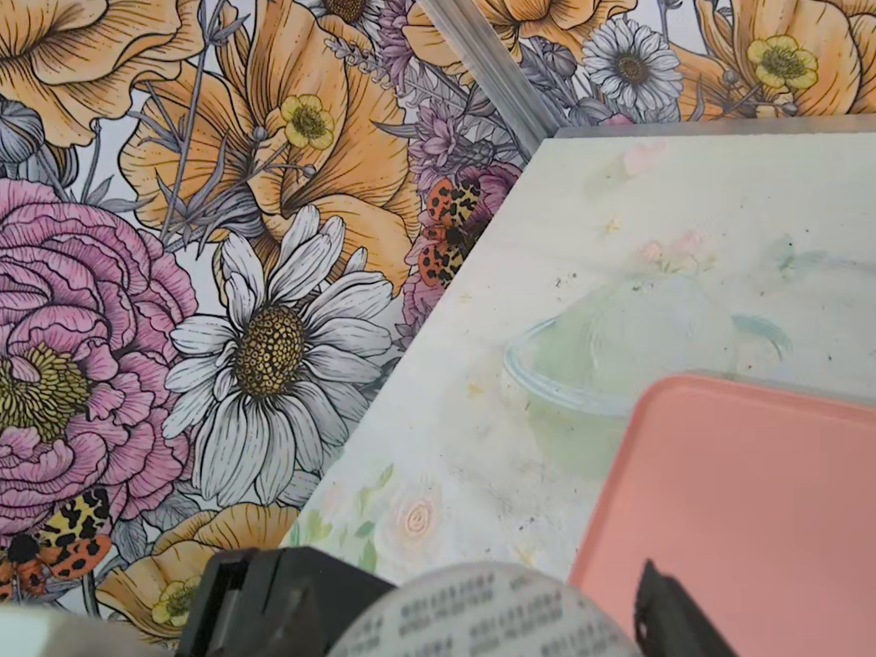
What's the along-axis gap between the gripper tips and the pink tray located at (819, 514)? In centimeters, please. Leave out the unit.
19.1
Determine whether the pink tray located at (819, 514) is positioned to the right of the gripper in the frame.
yep
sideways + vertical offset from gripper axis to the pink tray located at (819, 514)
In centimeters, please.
20.6 to the right; 18.8 down
